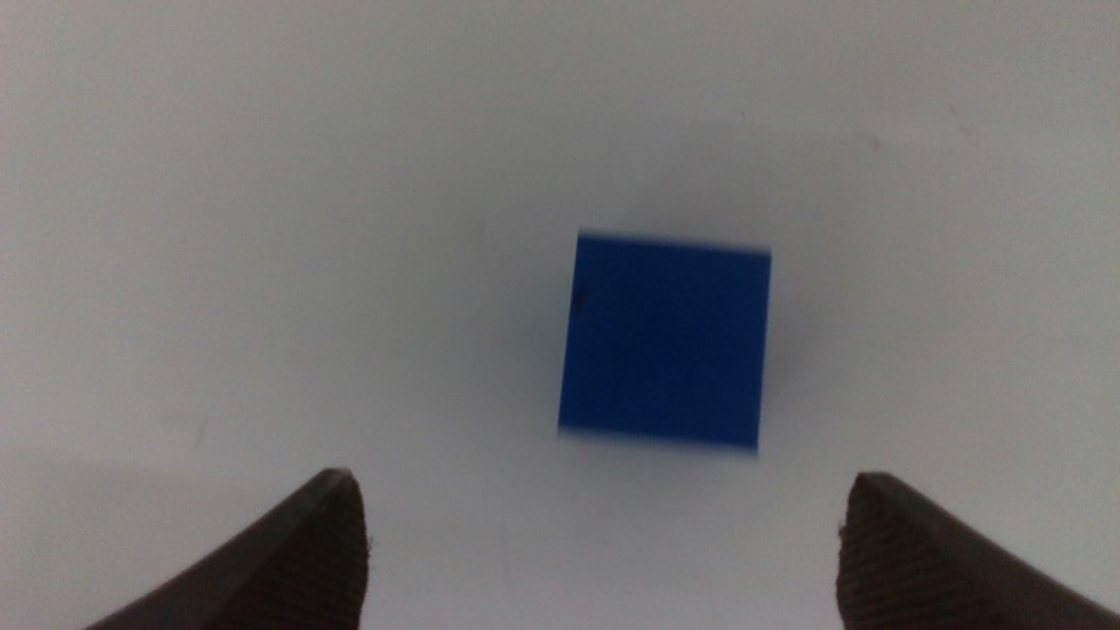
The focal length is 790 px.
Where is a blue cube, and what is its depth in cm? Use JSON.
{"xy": [667, 317], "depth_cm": 20.0}
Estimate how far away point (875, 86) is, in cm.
26.0
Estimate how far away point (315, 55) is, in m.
0.273
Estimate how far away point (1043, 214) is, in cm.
25.0
